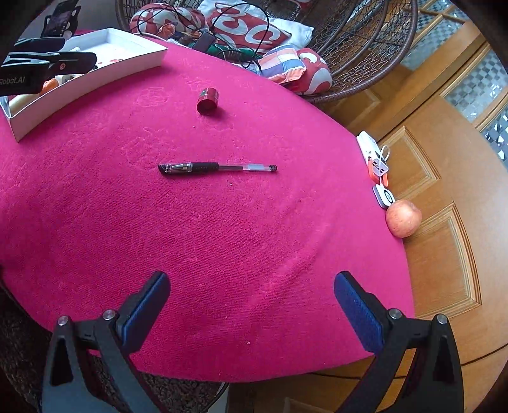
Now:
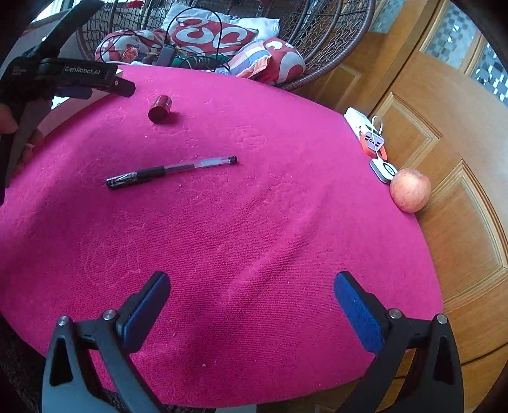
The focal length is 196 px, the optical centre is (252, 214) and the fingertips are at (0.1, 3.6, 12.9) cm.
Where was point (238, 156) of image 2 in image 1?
[277, 165]
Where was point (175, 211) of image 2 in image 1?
[228, 208]
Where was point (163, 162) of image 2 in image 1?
[214, 158]
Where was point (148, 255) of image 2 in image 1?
[204, 245]
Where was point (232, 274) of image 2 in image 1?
[272, 269]
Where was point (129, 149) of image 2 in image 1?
[178, 136]
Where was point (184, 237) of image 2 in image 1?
[237, 233]
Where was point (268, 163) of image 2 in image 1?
[299, 176]
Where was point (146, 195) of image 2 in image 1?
[200, 188]
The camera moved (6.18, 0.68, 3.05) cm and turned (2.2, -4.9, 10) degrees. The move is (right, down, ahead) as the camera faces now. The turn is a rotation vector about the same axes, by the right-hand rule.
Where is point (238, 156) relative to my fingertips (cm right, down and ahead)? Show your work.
Same point in image 1: (277, 165)
Lens distortion: small
Corrected for the turn = (277, 165) rotated by (-2.2, 4.9, -10) degrees = (286, 167)
Parallax in x = 286 - 238 = 48 px
Pixels from centre = 286 - 252 = 34 px
Depth = (focal length * move right - pixels from centre * move ahead) / parallax = (196 * 6.18 - 34 * 3.05) / 48 = (1211.28 - 103.7) / 48 = 1107.58 / 48 = 23.1 cm
Right of the camera ~ -1.6 cm
Down from the camera ~ -7.1 cm
From the fingertips = (right, down, depth) - fingertips = (-1.6, -7.1, 23.1) - (0.1, 3.6, 12.9) = (-1.7, -10.7, 10.2) cm
If I closed now, would that point be between the fingertips? no
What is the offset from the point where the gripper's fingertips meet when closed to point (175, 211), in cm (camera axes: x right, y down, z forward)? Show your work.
Same point in image 1: (228, 208)
Lens distortion: small
Corrected for the turn = (228, 208) rotated by (-2.2, 4.9, -10) degrees = (245, 218)
Parallax in x = 245 - 175 = 70 px
Pixels from centre = 245 - 252 = -7 px
Depth = (focal length * move right - pixels from centre * move ahead) / parallax = (196 * 6.18 - (-7) * 3.05) / 70 = (1211.28 - (-21.35)) / 70 = 1232.63 / 70 = 17.6 cm
Right of the camera ~ -7.3 cm
Down from the camera ~ -0.3 cm
From the fingertips = (right, down, depth) - fingertips = (-7.3, -0.3, 17.6) - (0.1, 3.6, 12.9) = (-7.4, -3.9, 4.7) cm
If I closed now, would that point be between the fingertips? no
